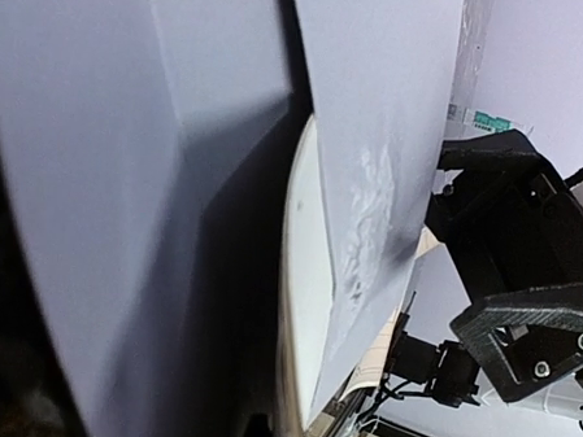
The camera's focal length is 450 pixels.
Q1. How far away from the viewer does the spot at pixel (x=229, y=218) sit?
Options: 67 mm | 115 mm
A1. 67 mm

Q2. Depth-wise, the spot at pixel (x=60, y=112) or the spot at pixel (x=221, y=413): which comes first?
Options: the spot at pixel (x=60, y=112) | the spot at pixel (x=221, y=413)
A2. the spot at pixel (x=60, y=112)

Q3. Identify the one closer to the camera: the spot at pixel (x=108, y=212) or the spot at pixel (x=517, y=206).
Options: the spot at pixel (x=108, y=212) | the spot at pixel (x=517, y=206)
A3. the spot at pixel (x=108, y=212)

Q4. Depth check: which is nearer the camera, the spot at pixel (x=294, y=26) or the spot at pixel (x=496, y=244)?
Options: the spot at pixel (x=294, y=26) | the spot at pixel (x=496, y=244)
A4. the spot at pixel (x=294, y=26)

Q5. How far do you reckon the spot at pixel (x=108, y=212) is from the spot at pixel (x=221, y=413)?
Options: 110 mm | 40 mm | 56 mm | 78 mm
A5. 56 mm

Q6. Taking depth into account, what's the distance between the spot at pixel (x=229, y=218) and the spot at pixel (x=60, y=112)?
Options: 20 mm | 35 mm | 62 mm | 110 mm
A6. 35 mm

